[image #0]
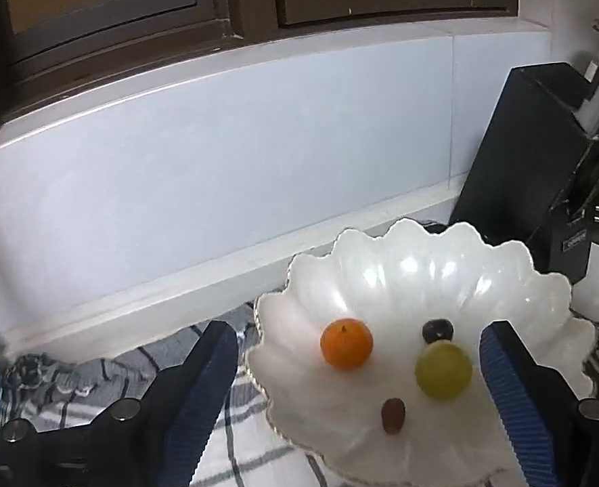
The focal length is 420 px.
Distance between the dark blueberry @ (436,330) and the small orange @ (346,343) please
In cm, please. approx. 8.2 cm
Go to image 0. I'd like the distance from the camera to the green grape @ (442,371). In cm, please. approx. 29.9 cm
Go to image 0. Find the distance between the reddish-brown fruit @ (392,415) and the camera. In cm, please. approx. 30.1 cm
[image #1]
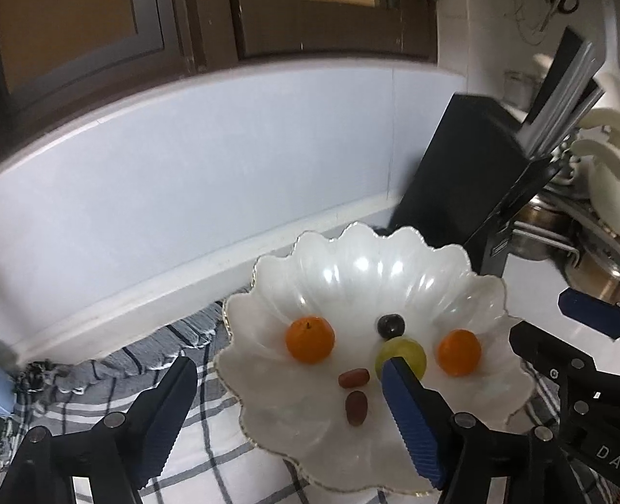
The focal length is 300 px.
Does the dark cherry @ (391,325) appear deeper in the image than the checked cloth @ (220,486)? yes
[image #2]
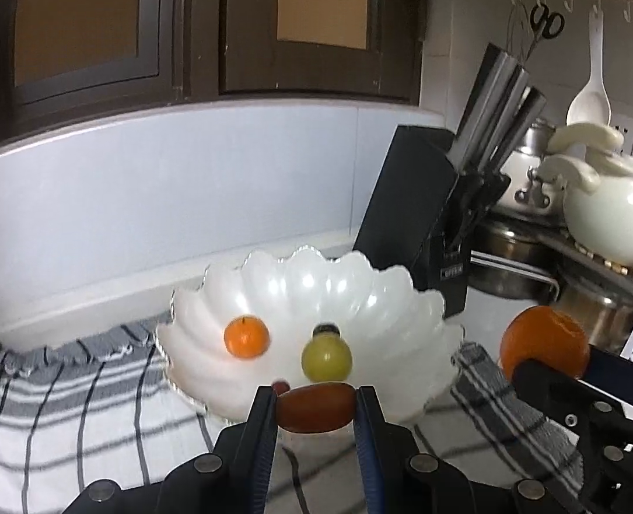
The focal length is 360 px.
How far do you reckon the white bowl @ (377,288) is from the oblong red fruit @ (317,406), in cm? approx. 31.4 cm
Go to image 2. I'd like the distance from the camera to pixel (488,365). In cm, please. approx. 35.3 cm
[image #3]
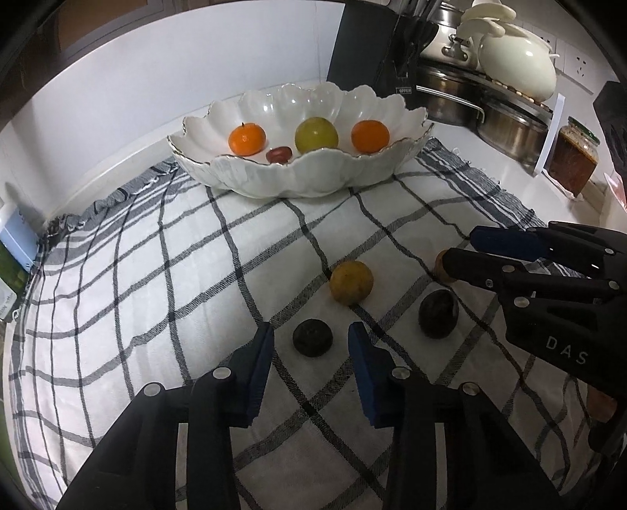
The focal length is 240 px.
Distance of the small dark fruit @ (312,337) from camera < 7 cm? no
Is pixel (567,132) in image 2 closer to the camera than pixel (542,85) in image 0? no
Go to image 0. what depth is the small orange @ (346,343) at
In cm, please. approx. 34.5 cm
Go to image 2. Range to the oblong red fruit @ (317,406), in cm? approx. 10.7 cm
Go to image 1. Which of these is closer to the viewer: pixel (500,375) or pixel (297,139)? pixel (500,375)
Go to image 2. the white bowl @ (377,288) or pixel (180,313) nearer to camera pixel (180,313)
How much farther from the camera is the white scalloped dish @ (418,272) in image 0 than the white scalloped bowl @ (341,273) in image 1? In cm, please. 7.5 cm
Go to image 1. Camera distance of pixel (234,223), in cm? approx. 32.8 cm
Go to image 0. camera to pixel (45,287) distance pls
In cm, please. approx. 37.0 cm
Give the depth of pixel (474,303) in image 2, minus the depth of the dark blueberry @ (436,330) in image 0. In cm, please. 12.4 cm
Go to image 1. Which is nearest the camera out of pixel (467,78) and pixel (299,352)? pixel (299,352)
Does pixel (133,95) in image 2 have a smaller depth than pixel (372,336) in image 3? no
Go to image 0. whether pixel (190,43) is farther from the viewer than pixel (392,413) yes
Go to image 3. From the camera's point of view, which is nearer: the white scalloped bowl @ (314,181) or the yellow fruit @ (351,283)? the yellow fruit
